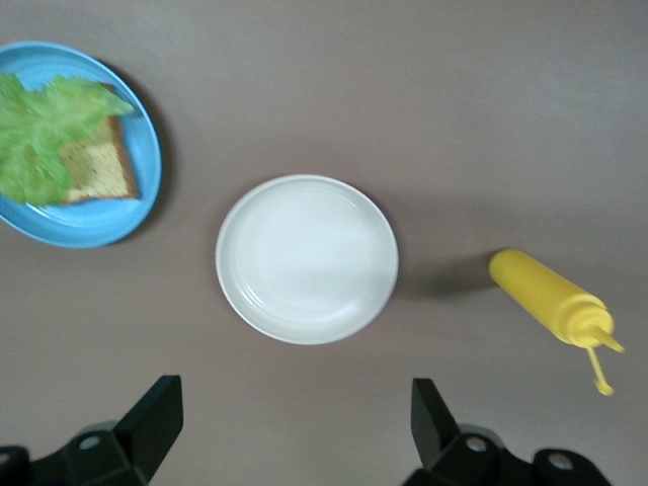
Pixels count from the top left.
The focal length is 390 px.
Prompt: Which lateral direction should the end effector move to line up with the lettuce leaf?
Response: left

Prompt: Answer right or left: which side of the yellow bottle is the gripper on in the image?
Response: left

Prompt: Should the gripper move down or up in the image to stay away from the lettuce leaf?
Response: down

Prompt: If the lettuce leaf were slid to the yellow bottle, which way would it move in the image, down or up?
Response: down

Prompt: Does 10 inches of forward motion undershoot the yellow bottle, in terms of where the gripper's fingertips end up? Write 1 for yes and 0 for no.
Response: 0

